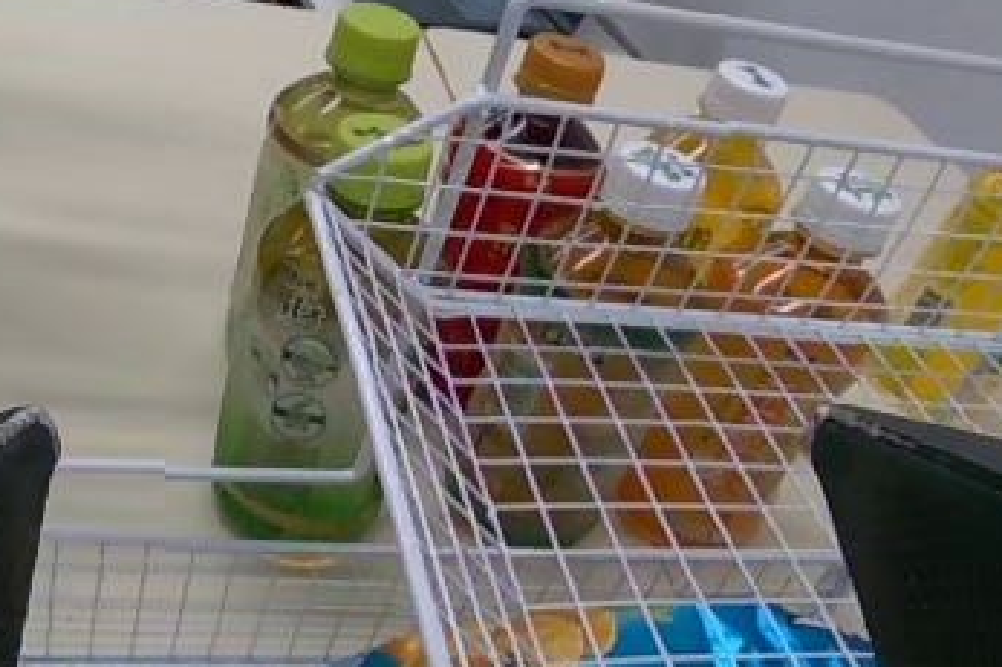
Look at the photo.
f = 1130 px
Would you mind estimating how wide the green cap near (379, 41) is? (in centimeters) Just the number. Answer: 2.3
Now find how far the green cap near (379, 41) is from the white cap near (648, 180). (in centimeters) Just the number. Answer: 8.9
